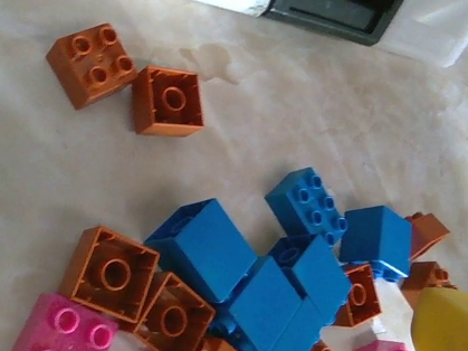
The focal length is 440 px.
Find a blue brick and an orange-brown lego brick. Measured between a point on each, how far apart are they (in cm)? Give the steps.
Blue brick: at (303, 206), depth ≈ 26.6 cm
Orange-brown lego brick: at (112, 267), depth ≈ 19.3 cm
Gap across the image ≈ 10.4 cm
Depth gap = 26.6 − 19.3 = 7.3 cm
Straight-line distance = √(gap across the image² + depth gap²) = √(10.4² + 7.3²) = 12.7 cm
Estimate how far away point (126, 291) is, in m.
0.194
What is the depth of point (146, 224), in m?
0.226
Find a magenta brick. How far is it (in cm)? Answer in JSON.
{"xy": [59, 350], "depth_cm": 16.8}
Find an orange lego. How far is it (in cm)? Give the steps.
Pixel: (89, 60)
Edges: (59, 81), (122, 45)
Span in the image = √((122 − 59)² + (81 − 45)²) = 73 px
True span ≈ 3.6 cm
Distance from the camera = focal length × true span / span in the image = 440 × 3.6 / 73 = 21.7 cm
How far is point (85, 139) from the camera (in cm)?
21.9
